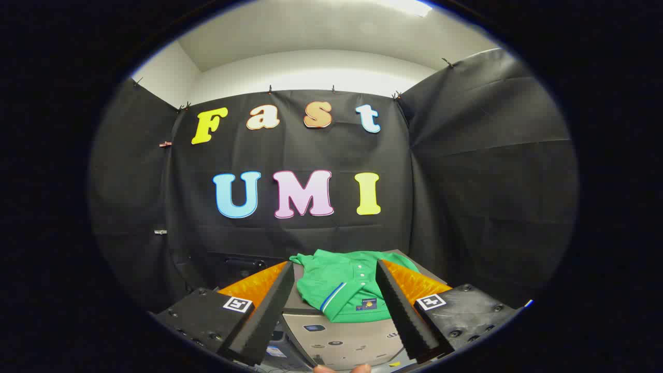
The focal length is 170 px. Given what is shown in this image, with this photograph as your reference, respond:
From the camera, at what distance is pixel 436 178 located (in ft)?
2.882

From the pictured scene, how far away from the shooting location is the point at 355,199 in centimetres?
101.9

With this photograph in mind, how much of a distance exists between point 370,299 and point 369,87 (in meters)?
1.507

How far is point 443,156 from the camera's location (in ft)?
2.662

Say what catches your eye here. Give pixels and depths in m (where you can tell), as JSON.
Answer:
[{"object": "washing machine", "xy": [352, 342]}, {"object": "green shirt", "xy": [344, 285], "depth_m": 0.309}]

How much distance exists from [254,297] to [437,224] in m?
1.062

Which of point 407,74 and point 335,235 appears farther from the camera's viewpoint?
point 407,74

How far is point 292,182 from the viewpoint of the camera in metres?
0.959

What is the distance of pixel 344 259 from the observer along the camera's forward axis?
43.9 cm

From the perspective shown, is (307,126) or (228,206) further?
(307,126)

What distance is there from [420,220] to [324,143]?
2.684 ft

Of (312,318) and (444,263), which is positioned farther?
(444,263)

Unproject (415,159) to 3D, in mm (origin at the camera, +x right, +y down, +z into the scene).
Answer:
(530, -258, 1022)

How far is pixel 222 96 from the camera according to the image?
2.988 feet

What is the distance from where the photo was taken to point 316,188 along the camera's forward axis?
98.3 cm

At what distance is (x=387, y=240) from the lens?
101.8 cm

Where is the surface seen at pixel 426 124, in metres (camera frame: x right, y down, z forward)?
(0.573, -0.502, 0.872)

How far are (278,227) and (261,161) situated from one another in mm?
458
